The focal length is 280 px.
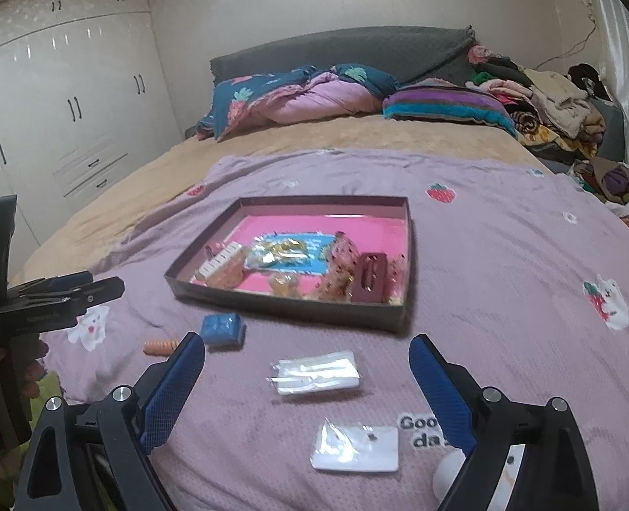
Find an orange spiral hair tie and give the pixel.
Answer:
(159, 346)

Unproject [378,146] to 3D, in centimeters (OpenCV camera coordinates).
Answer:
(19.5, -33.0, 76.8)

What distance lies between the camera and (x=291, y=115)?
49.24 inches

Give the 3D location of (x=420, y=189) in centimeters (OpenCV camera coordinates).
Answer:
(20.5, -13.0, 49.4)

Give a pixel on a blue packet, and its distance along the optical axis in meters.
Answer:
(222, 327), 0.269 meters

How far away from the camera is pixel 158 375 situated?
0.08 meters

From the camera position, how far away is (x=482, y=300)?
0.26 m

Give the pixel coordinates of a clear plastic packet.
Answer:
[316, 371]

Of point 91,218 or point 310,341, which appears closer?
point 310,341

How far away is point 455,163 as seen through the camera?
58.5 cm

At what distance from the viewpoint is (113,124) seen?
1.76 meters

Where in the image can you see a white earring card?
(355, 447)

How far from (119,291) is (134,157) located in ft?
8.59

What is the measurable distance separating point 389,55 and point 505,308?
2.02 meters

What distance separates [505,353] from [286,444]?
217 mm

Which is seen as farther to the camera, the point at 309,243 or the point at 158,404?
the point at 309,243

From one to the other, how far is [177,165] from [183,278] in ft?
3.16

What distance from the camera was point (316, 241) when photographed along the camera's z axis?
1.310 feet

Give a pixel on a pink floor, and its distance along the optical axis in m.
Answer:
[295, 225], 0.450 m

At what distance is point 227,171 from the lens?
734mm

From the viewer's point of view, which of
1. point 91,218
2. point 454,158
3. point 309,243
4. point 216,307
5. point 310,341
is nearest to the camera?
point 310,341

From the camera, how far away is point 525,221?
359mm
